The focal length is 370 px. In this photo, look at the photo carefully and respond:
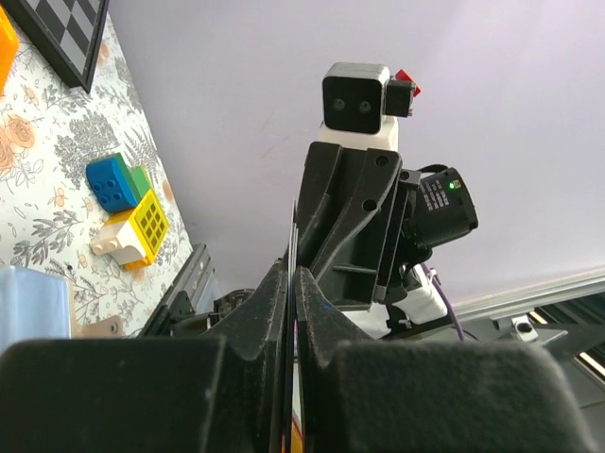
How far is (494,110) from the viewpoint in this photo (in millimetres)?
676

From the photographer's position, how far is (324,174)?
0.771 ft

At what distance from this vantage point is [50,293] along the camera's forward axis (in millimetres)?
297

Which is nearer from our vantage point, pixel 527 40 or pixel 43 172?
pixel 43 172

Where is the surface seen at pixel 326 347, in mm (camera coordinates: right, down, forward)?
(6, 23, 71)

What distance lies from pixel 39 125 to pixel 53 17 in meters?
0.129

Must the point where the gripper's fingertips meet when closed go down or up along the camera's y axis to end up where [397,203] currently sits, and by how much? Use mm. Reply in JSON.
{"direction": "up", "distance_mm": 36}

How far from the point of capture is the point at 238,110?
68.0cm

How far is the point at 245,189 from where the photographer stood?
73.7cm

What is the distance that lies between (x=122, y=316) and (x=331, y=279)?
11.96 inches

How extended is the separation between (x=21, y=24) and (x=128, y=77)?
254 millimetres

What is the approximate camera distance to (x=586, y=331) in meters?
0.739

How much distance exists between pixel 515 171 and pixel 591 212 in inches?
7.95

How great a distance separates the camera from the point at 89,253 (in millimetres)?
382

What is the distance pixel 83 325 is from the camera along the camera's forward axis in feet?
1.125

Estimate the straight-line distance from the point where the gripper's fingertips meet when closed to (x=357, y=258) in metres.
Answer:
0.094

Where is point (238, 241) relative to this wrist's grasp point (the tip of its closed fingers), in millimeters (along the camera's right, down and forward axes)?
(-118, 6, 635)

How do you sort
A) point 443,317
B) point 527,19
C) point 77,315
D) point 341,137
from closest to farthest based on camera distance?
point 341,137, point 77,315, point 443,317, point 527,19

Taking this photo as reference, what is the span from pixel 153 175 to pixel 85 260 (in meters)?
0.269

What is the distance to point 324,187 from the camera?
230 mm

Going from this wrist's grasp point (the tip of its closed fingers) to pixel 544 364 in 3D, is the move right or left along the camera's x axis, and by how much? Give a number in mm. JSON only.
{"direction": "right", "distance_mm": 24}

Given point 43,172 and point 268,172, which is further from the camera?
point 268,172

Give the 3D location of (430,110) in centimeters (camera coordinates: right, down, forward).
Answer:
(24.9, -21.9, 67.8)

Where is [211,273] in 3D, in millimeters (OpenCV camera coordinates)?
(-179, 93, 786)

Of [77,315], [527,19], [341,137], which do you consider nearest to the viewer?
[341,137]

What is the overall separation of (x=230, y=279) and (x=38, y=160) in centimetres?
52.2
